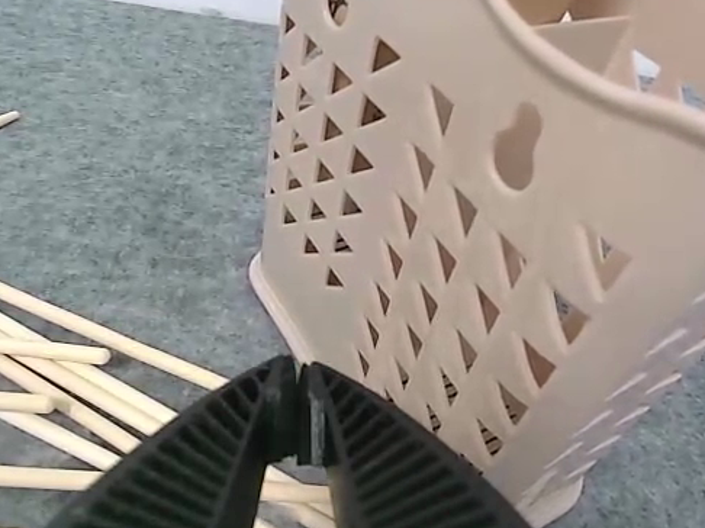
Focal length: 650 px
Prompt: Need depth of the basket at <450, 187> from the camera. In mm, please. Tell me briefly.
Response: About 143 millimeters.

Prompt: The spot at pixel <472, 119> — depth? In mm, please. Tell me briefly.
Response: Looks like 130 millimeters.

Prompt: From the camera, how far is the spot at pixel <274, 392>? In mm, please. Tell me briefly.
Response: Estimated at 121 millimeters.

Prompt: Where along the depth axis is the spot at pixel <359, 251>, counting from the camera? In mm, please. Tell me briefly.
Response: I'd estimate 186 millimeters.

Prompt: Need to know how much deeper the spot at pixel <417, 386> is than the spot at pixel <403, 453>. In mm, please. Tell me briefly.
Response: It's 78 millimeters deeper.

